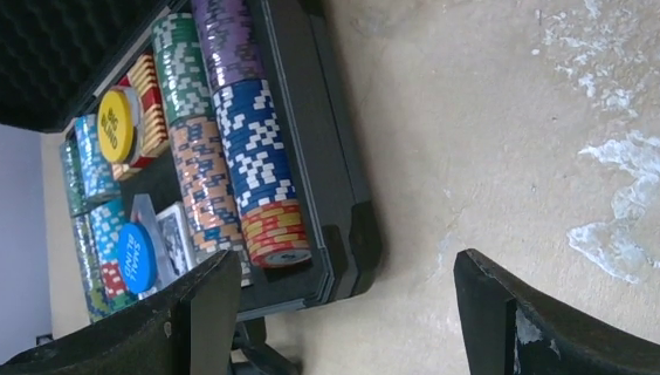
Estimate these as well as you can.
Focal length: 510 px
Q1. Which of the point at <533, 150> and the point at <288, 117> is the camera farther from?
(1) the point at <533, 150> (2) the point at <288, 117>
A1. (2) the point at <288, 117>

Q2. distance camera the point at <225, 21>
(1) 13.8 centimeters (2) 57.0 centimeters (3) 6.8 centimeters (4) 28.0 centimeters
A2. (4) 28.0 centimeters

Q3. How far does the camera sit from the point at <476, 122>?
(1) 24.5 centimeters (2) 15.1 centimeters
A3. (1) 24.5 centimeters

Q4. what is distance of the point at <432, 120> to the camera
(1) 26.3 centimeters (2) 36.9 centimeters
A4. (1) 26.3 centimeters

Q5. Which is closer to the camera if you compare the point at <468, 320> and the point at <324, 254>?
(1) the point at <468, 320> (2) the point at <324, 254>
A5. (1) the point at <468, 320>

